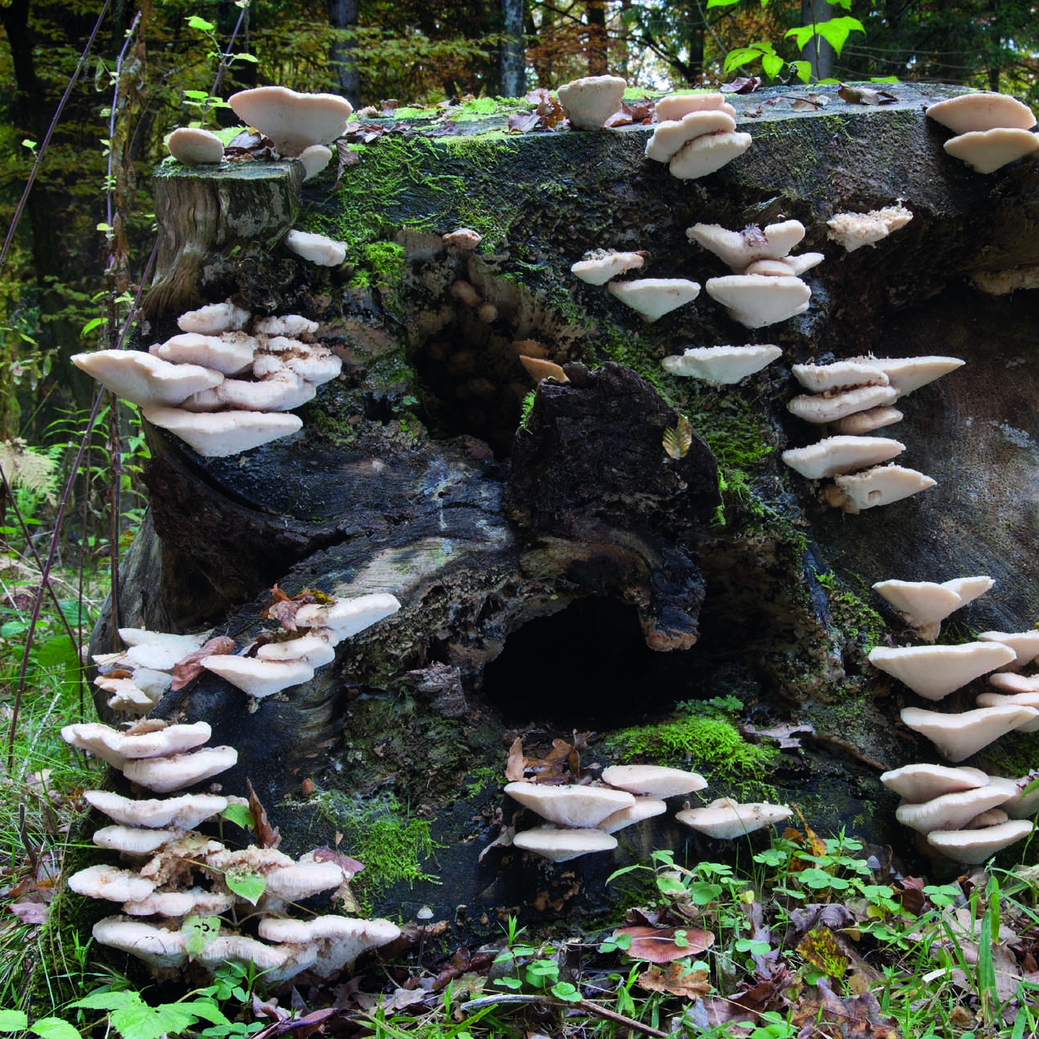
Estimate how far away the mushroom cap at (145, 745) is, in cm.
221.1
